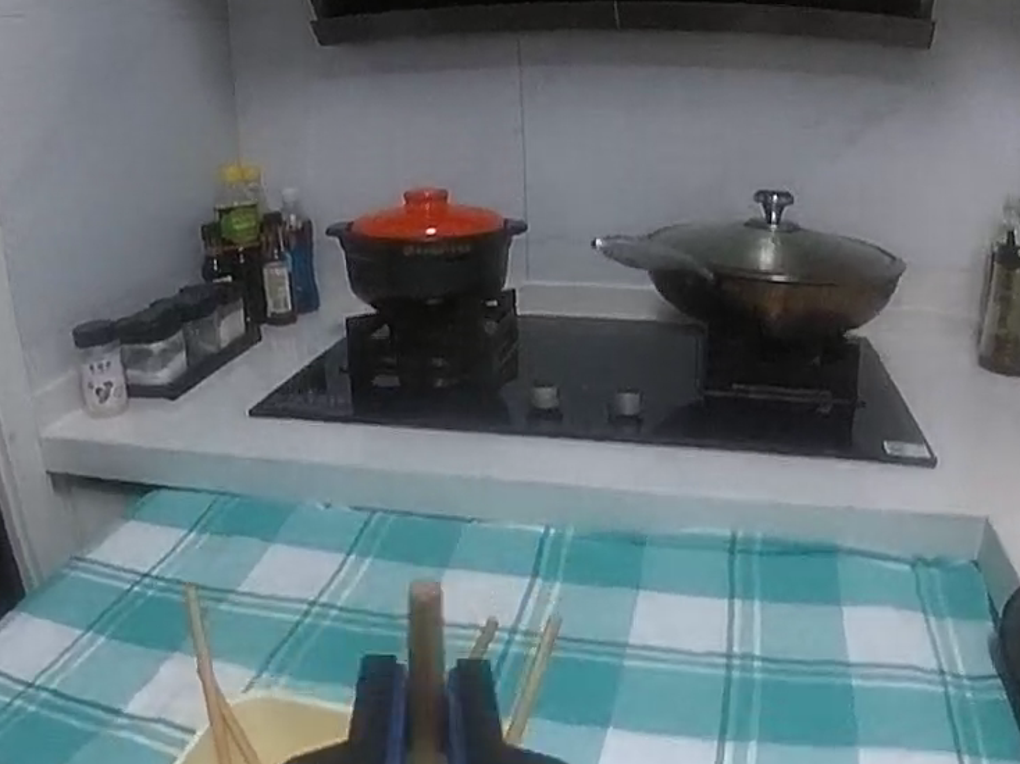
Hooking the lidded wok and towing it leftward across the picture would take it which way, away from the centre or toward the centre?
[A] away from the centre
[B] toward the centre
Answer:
B
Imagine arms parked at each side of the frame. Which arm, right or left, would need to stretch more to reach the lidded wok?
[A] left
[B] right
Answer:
A
